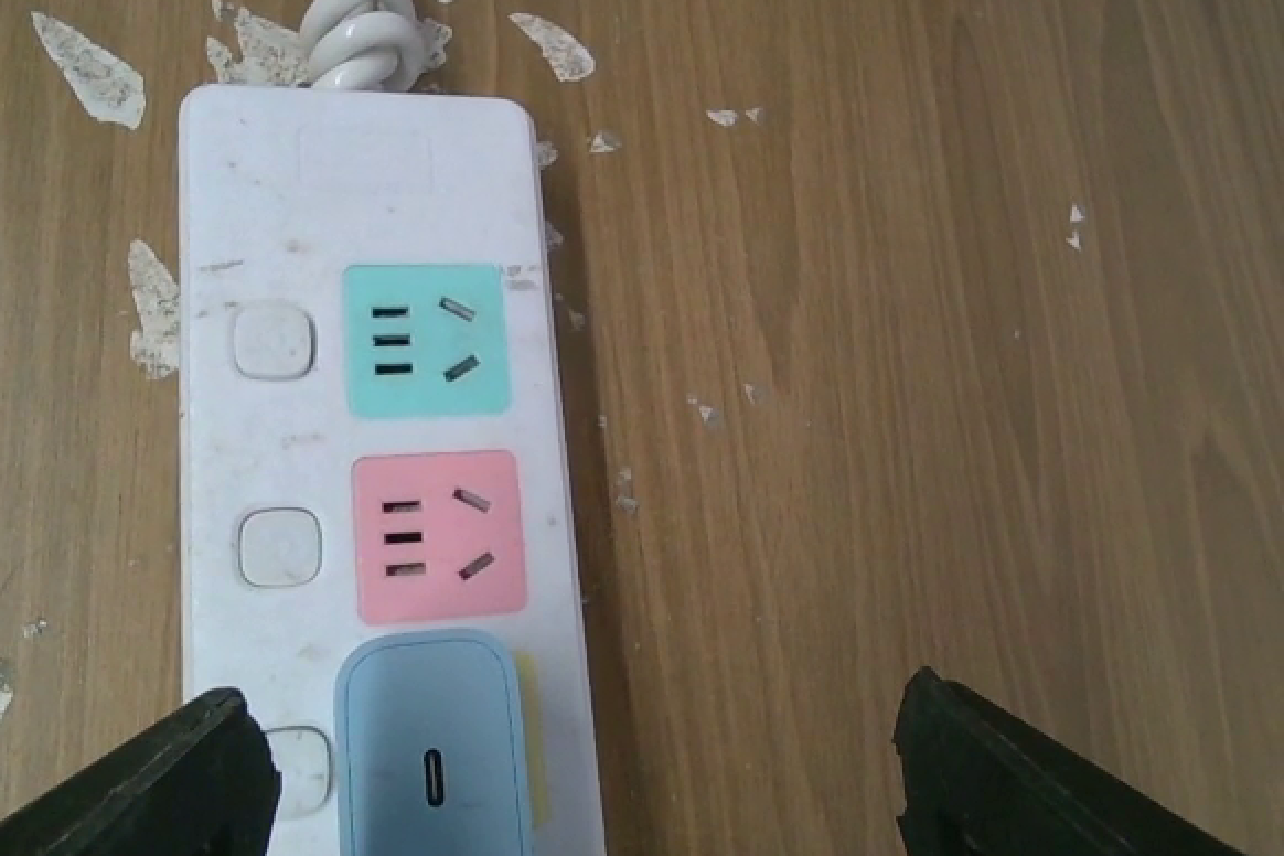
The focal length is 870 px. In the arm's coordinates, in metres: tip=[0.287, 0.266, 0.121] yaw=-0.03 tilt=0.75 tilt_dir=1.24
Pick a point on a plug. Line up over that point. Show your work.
Plug: at (442, 788)
Spot straight below the gripper: (521, 716)
Offset right in the picture ≈ -0.011 m
Offset up in the picture ≈ -0.010 m
Picture right, in the arm's axes = (cos(yaw), sin(yaw)) = (cos(-0.03), sin(-0.03)) = (1.000, -0.030)
Picture up, in the arm's axes = (-sin(yaw), cos(yaw)) = (0.030, 1.000)
Move = offset right × picture right + offset up × picture up = -0.011 × (1.000, -0.030) + (-0.010) × (0.030, 1.000) = (-0.011, -0.010) m
Target = tip + move = (0.287, 0.266) + (-0.011, -0.010) = (0.276, 0.256) m
Length of the move = √((-0.011)² + (-0.010)²) = 0.015 m
Lined up already (within 0.02 m)? 0.015 < 0.02, so yes
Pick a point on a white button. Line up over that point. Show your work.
White button: at (270, 338)
Spot straight below the gripper: (521, 716)
Offset right in the picture ≈ -0.044 m
Offset up in the picture ≈ 0.072 m
Picture right, in the arm's axes = (cos(yaw), sin(yaw)) = (cos(-0.03), sin(-0.03)) = (1.000, -0.030)
Picture up, in the arm's axes = (-sin(yaw), cos(yaw)) = (0.030, 1.000)
Move = offset right × picture right + offset up × picture up = -0.044 × (1.000, -0.030) + 0.072 × (0.030, 1.000) = (-0.042, 0.073) m
Target = tip + move = (0.287, 0.266) + (-0.042, 0.073) = (0.245, 0.339) m
Length of the move = √((-0.042)² + 0.073²) = 0.084 m
Lined up already (within 0.02 m)? 0.084 ≥ 0.02, so no
